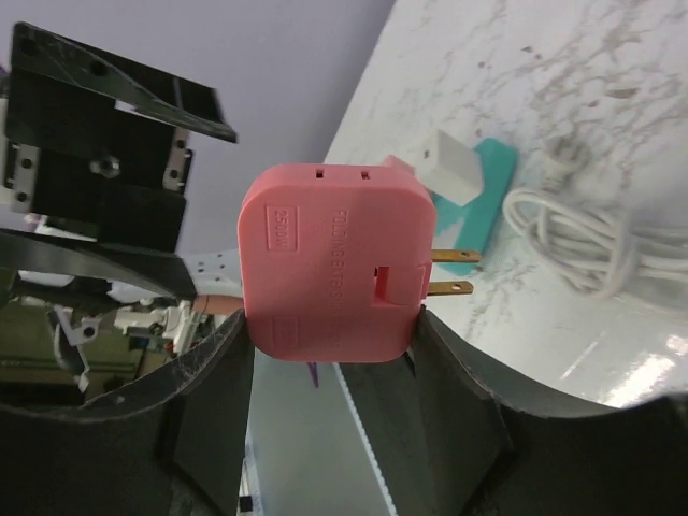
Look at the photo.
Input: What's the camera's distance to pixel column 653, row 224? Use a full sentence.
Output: Looking through the camera, pixel column 653, row 224 is about 29.7 cm away.
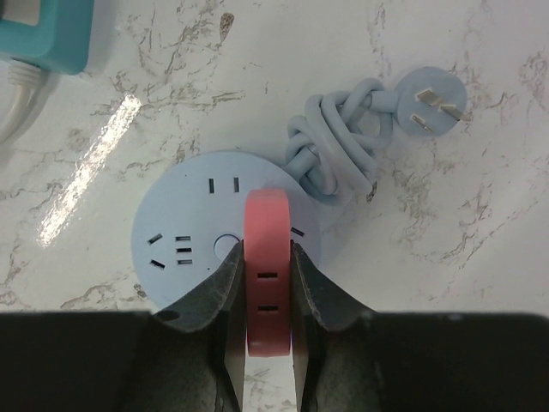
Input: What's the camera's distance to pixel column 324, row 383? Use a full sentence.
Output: Looking through the camera, pixel column 324, row 383 is about 6.3 cm away.
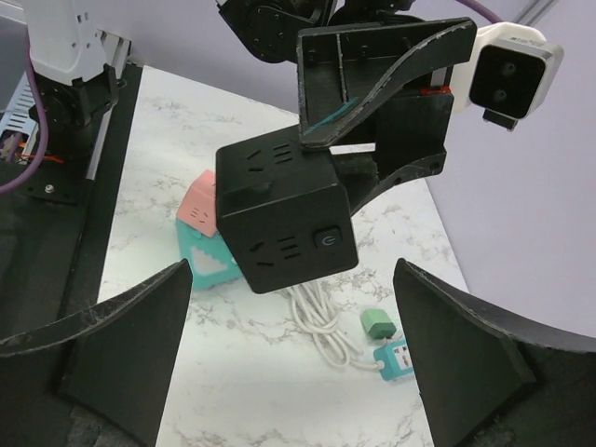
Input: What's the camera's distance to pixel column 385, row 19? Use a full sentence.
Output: Looking through the camera, pixel column 385, row 19 is about 27.0 cm away.
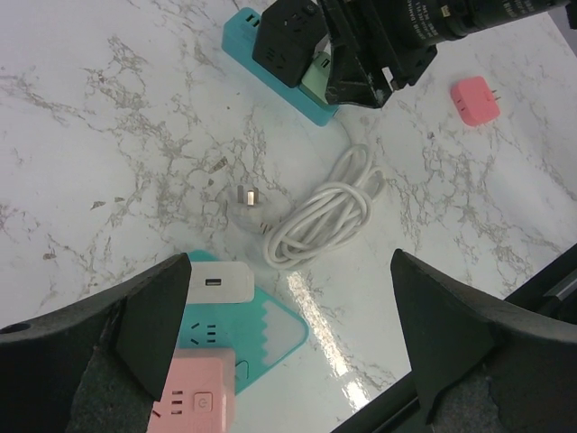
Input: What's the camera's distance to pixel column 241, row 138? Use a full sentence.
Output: Looking through the camera, pixel column 241, row 138 is about 40.0 cm away.
